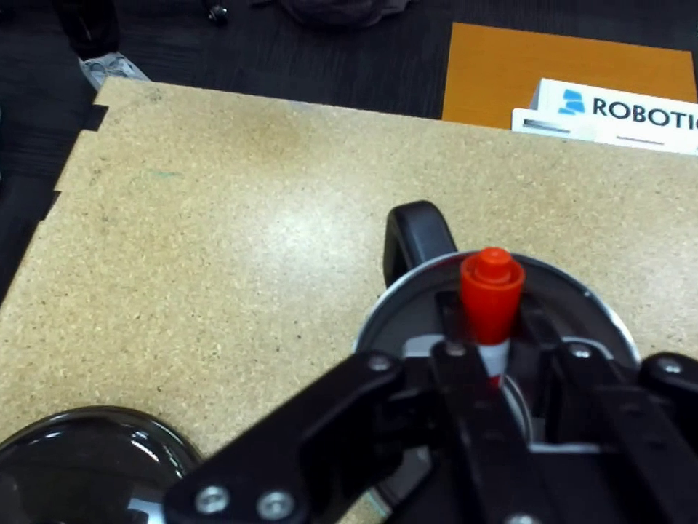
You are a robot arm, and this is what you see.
Relative to the camera, the spot at pixel (609, 274) sits at a depth of 28 centimeters.
Along the camera's viewing axis, the spot at pixel (688, 79) is 113 centimeters out.
Comparing how far the red marker at pixel (491, 301) and the spot at pixel (157, 64) are from the camera, the farther is the spot at pixel (157, 64).
The distance from the camera to the spot at pixel (523, 482) is 7 centimeters.
From the lens, the spot at pixel (600, 193) is about 30 centimeters away.
In this image, the depth of the spot at pixel (309, 76) is roughly 125 centimeters.
The Euclidean distance from the spot at pixel (57, 32) to the red marker at pixel (491, 301) measures 160 centimeters.
The distance between the lens and the spot at pixel (57, 32) is 142 centimeters.
